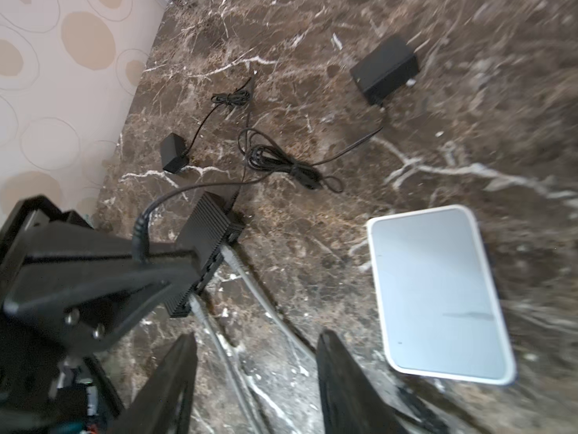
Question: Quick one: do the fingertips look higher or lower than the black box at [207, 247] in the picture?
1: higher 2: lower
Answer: 2

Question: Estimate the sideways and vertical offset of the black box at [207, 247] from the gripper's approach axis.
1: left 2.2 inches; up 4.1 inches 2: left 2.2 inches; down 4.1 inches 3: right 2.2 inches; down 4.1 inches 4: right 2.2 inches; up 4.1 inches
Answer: 2

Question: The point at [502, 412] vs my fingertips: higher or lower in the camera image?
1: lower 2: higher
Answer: 1

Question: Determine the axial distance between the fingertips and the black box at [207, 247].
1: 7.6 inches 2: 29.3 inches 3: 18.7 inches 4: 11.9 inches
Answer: 1

